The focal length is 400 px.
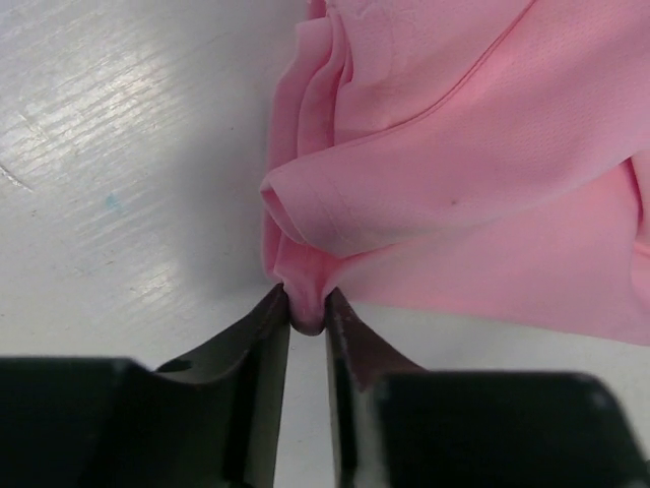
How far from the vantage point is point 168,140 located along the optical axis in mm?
130

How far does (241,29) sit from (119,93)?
0.042m

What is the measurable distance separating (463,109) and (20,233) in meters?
0.152

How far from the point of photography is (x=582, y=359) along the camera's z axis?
0.229 m

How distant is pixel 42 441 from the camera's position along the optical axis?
36mm

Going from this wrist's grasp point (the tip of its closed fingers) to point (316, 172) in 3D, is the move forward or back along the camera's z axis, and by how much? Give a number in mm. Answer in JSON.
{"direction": "back", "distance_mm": 27}

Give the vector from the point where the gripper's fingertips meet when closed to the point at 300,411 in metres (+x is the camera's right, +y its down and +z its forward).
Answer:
(-0.005, 0.061, 0.041)

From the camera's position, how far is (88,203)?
0.131 meters

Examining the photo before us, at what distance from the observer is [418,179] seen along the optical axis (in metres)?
0.126

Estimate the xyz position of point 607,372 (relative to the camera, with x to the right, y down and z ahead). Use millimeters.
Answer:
(174, 77, 240)

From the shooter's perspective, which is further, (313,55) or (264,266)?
(264,266)

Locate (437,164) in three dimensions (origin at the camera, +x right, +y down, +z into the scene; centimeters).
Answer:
(3.7, -2.7, 12.8)

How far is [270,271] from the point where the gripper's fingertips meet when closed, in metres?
0.016

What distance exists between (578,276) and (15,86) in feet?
0.729

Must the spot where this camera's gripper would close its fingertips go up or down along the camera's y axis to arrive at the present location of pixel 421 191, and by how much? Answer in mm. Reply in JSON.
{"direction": "up", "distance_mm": 35}

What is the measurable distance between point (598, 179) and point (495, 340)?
0.091 meters

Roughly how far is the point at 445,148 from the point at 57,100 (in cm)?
12.1

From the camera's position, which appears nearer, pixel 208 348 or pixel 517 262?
pixel 208 348

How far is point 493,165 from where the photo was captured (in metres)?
0.130

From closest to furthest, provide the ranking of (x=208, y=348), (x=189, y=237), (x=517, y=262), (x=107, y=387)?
1. (x=107, y=387)
2. (x=208, y=348)
3. (x=189, y=237)
4. (x=517, y=262)

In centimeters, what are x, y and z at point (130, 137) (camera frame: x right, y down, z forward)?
(-6.2, -3.5, 12.6)

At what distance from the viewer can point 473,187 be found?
0.127m

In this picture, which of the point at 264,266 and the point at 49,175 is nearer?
the point at 49,175

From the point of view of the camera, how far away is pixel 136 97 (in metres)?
0.123

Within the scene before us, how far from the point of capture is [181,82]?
0.407ft

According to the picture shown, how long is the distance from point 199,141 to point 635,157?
165 mm

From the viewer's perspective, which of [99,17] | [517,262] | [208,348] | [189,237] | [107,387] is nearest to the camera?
[107,387]
